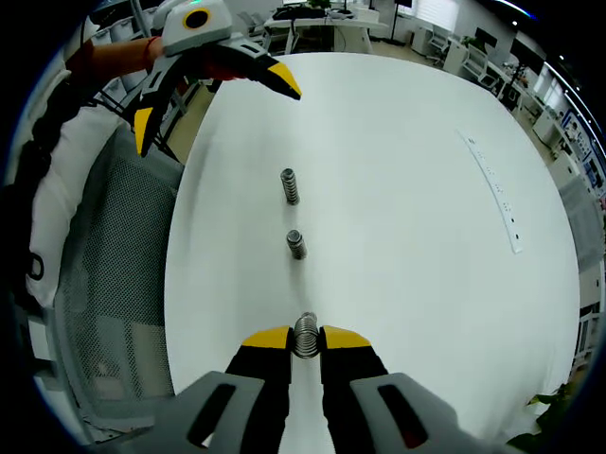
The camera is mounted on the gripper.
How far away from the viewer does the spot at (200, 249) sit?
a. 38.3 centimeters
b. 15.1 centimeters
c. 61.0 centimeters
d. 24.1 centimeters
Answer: d. 24.1 centimeters
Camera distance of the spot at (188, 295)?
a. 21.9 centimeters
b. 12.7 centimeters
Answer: a. 21.9 centimeters
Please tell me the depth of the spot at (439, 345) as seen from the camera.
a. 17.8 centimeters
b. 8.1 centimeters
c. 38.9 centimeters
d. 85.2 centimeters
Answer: a. 17.8 centimeters
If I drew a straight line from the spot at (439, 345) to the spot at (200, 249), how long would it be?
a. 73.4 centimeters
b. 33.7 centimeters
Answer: b. 33.7 centimeters
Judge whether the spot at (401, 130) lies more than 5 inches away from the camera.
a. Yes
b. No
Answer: a. Yes
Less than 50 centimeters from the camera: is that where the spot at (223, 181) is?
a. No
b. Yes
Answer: b. Yes
